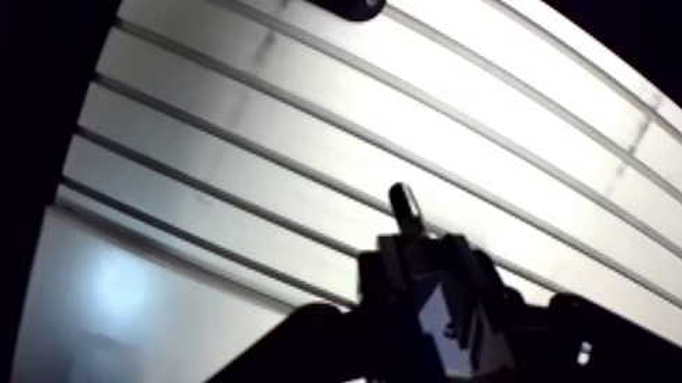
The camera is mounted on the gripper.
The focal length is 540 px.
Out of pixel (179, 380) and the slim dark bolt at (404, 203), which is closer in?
slim dark bolt at (404, 203)
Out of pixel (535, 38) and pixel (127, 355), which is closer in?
pixel (535, 38)
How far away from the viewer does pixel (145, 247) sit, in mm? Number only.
459
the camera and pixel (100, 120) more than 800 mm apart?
Nope.
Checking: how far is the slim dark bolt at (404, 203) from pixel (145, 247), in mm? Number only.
332
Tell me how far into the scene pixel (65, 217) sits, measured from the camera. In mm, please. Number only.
436
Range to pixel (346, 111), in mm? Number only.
434
